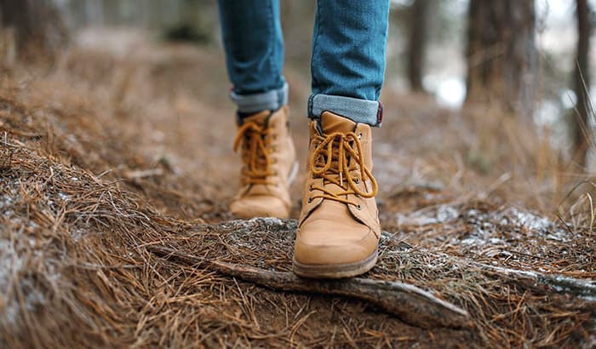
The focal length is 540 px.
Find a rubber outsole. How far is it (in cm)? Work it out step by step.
Location: (335, 268)
Endpoints: (294, 272), (375, 263)
Apparent span = sqrt((375 - 294)**2 + (272 - 263)**2) = 81 px
True span ~ 9.9 cm
Distance = focal length * true span / apparent span = 540 * 9.9 / 81 = 66.0 cm
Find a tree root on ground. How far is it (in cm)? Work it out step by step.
Location: (353, 287)
Endpoints: (149, 248), (468, 317)
Apparent span = sqrt((468 - 149)**2 + (317 - 248)**2) = 326 px
True span ~ 38.9 cm
Distance = focal length * true span / apparent span = 540 * 38.9 / 326 = 64.4 cm
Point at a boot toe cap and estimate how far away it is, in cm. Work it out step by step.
Location: (334, 248)
Endpoints: (294, 250), (377, 244)
Apparent span = sqrt((377 - 294)**2 + (250 - 244)**2) = 83 px
True span ~ 10.1 cm
Distance = focal length * true span / apparent span = 540 * 10.1 / 83 = 65.7 cm
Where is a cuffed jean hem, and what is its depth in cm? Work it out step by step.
Location: (346, 108)
Endpoints: (308, 102), (382, 113)
Apparent span = sqrt((382 - 308)**2 + (113 - 102)**2) = 75 px
True span ~ 10.2 cm
Distance = focal length * true span / apparent span = 540 * 10.2 / 75 = 73.4 cm
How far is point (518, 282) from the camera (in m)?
0.664
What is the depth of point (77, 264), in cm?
61.0
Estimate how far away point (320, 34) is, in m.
0.750
